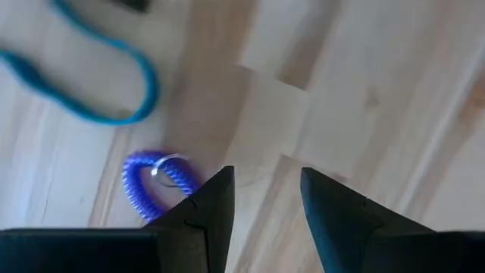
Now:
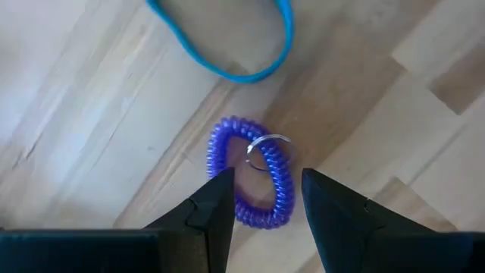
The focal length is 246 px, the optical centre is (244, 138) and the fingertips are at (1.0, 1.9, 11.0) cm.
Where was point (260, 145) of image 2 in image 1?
[162, 166]
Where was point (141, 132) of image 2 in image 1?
[69, 189]
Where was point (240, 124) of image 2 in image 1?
[144, 155]
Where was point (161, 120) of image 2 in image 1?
[83, 174]
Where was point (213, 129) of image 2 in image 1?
[124, 166]
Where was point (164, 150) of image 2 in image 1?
[95, 197]
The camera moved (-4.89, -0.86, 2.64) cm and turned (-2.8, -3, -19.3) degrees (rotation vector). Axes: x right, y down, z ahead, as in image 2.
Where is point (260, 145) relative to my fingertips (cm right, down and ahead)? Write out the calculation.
Match in image 1: (162, 166)
Lens distortion: small
Corrected for the turn = (162, 166) rotated by (2.8, 3, 19.3) degrees = (173, 128)
Disparity in x = 173 − 260 = -87 px
Pixels from centre = 173 − 244 = -71 px
Depth = (focal length × move right − pixels from centre × move ahead) ÷ disparity = (246 × (-4.89) − (-71) × 2.64) ÷ (-87) = (-1202.94 − (-187.44)) ÷ (-87) = -1015.5 ÷ (-87) = 11.7 cm
Right of the camera = (x − centre x) × depth ÷ focal length = (260 − 244) × 11.7 ÷ 246 = 0.8 cm
Down from the camera = (y − centre y) × depth ÷ focal length = (145 − 138) × 11.7 ÷ 246 = 0.3 cm
From the fingertips = (right, down, depth) − fingertips = (0.8, 0.3, 11.7) − (1.0, 1.9, 11.0) = (-0.2, -1.6, 0.7) cm
Would closing now pinch that exact spot? maybe
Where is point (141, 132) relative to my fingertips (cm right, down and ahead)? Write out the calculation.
Match in image 1: (69, 189)
Lens distortion: small
Corrected for the turn = (69, 189) rotated by (2.8, 3, 19.3) degrees = (83, 119)
Disparity in x = 83 − 141 = -58 px
Pixels from centre = 83 − 244 = -161 px
Depth = (focal length × move right − pixels from centre × move ahead) ÷ disparity = (246 × (-4.89) − (-161) × 2.64) ÷ (-58) = (-1202.94 − (-425.04)) ÷ (-58) = -777.9 ÷ (-58) = 13.4 cm
Right of the camera = (x − centre x) × depth ÷ focal length = (141 − 244) × 13.4 ÷ 246 = -5.6 cm
Down from the camera = (y − centre y) × depth ÷ focal length = (132 − 138) × 13.4 ÷ 246 = -0.3 cm
From the fingertips = (right, down, depth) − fingertips = (-5.6, -0.3, 13.4) − (1.0, 1.9, 11.0) = (-6.6, -2.2, 2.4) cm
Would closing now pinch that exact spot? no
